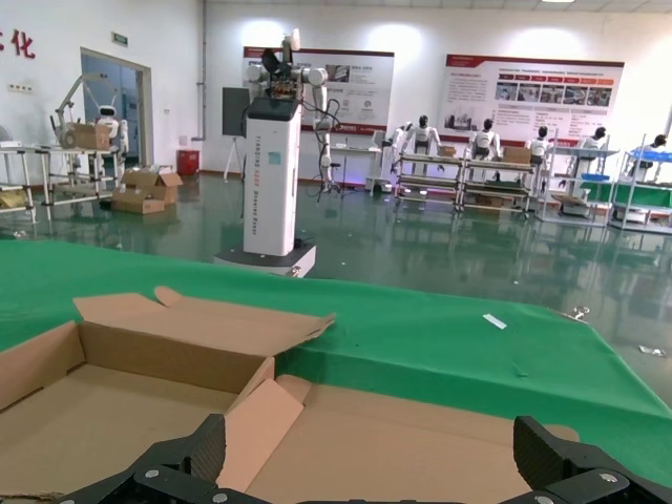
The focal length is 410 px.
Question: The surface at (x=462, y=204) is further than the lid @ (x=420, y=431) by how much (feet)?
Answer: 17.4

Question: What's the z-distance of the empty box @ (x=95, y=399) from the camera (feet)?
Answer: 1.4

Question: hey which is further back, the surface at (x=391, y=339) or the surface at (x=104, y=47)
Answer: surface at (x=104, y=47)

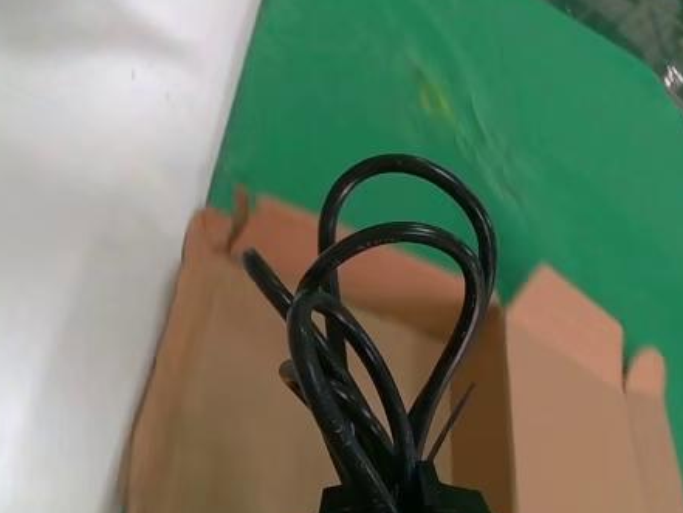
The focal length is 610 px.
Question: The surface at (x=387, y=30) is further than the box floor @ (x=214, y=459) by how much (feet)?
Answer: 0.9

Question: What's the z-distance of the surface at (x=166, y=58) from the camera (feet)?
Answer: 1.5

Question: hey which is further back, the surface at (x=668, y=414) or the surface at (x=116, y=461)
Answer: surface at (x=668, y=414)

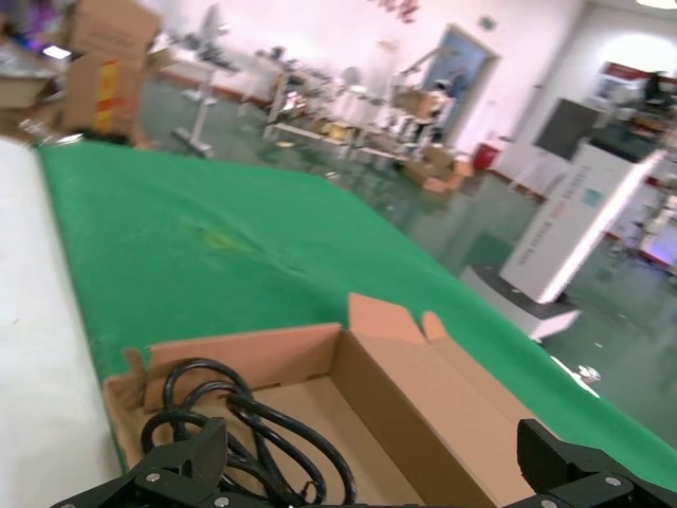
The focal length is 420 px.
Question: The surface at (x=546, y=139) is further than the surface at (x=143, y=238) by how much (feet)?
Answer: 16.9

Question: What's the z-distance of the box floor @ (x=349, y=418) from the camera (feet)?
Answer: 1.2

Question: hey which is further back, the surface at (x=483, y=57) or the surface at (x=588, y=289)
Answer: surface at (x=483, y=57)

